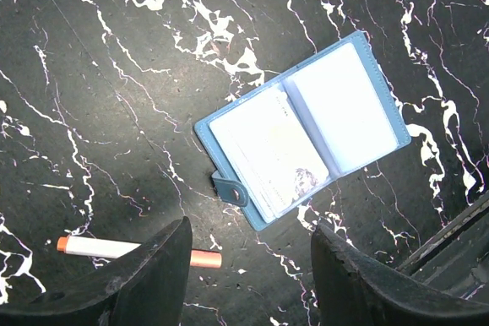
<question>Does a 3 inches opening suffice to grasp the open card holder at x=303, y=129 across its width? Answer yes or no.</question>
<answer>No</answer>
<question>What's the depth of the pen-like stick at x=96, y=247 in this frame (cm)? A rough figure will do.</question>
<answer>Around 27 centimeters</answer>
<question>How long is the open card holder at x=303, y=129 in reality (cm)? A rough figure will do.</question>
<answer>Around 16 centimeters</answer>
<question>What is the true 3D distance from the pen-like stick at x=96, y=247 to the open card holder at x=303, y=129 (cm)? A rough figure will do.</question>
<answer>Around 19 centimeters</answer>
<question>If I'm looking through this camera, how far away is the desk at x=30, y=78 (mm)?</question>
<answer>Around 255 millimeters</answer>
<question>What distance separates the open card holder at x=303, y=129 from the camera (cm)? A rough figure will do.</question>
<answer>Around 31 centimeters</answer>
